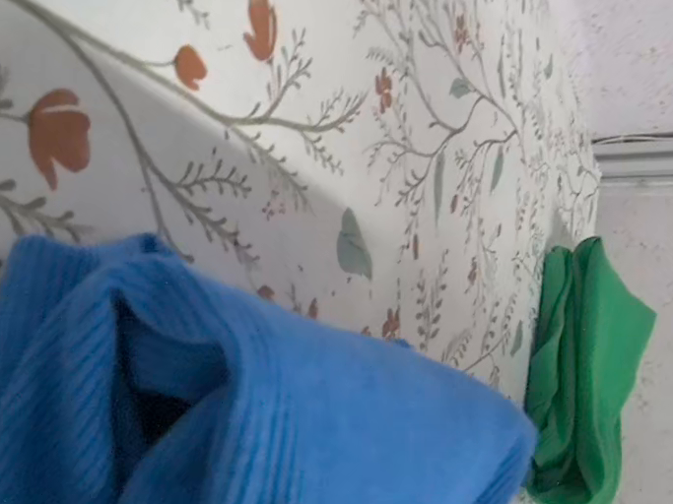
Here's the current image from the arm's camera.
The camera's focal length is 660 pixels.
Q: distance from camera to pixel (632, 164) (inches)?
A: 30.4 in
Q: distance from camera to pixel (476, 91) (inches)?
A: 13.0 in
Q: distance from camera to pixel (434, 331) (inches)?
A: 11.3 in
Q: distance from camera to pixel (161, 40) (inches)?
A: 5.2 in
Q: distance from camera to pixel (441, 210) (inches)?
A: 11.4 in
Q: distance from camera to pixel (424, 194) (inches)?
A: 10.7 in
